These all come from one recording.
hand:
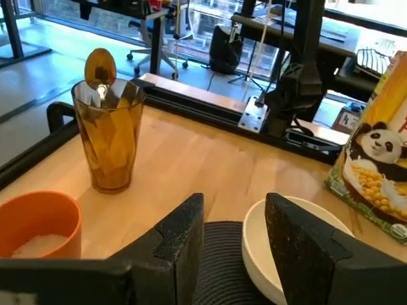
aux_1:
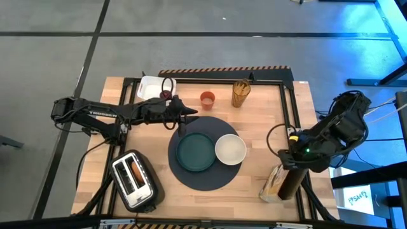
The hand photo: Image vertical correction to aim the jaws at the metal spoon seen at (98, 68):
up
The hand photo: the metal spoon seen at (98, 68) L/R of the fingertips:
left
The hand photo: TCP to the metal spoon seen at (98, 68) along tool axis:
0.271 m
